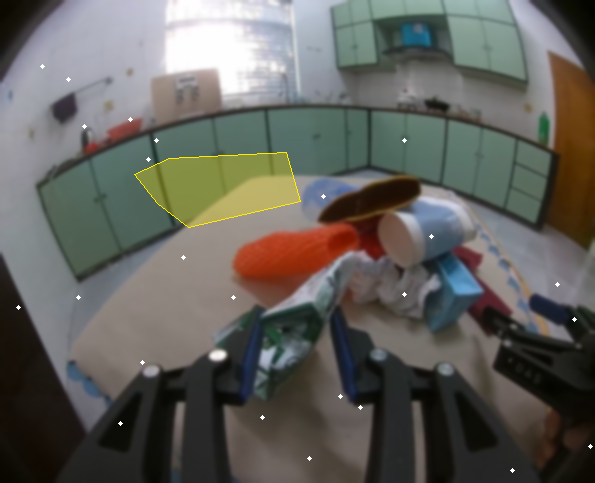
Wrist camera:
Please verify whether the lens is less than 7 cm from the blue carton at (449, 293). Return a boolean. False
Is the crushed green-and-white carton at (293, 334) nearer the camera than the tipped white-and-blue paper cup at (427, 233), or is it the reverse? The crushed green-and-white carton
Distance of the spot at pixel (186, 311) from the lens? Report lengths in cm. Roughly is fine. 21 cm
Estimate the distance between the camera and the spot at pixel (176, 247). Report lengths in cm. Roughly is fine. 32 cm
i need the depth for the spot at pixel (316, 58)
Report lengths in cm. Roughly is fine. 197 cm
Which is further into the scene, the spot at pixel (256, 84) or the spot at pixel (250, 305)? The spot at pixel (256, 84)
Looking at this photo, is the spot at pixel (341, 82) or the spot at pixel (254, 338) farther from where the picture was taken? The spot at pixel (341, 82)
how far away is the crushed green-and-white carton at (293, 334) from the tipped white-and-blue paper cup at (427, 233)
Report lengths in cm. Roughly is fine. 13 cm
